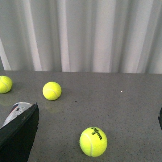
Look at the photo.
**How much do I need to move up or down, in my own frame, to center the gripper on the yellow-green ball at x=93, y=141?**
209 millimetres down in the wrist view.

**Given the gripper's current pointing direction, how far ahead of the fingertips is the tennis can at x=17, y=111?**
Something like 214 millimetres.

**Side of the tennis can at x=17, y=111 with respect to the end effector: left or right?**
Going by the photo, left.

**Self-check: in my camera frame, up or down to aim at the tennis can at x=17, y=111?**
Move the hand down.

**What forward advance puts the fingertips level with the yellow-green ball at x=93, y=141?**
124 millimetres along the approach axis.

